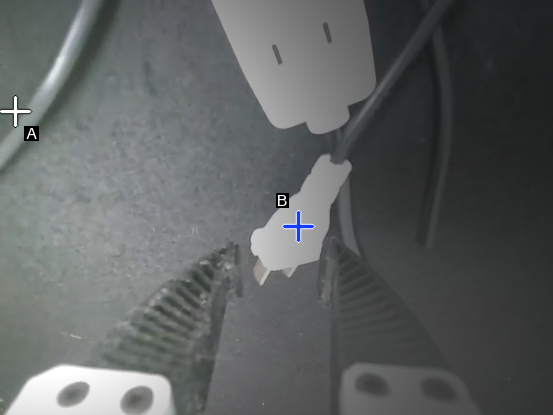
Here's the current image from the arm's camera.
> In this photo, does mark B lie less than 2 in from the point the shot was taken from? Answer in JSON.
{"answer": false}
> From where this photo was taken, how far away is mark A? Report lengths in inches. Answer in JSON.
{"answer_in": 4.8}
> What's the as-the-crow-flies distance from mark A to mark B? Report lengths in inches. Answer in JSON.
{"answer_in": 3.7}
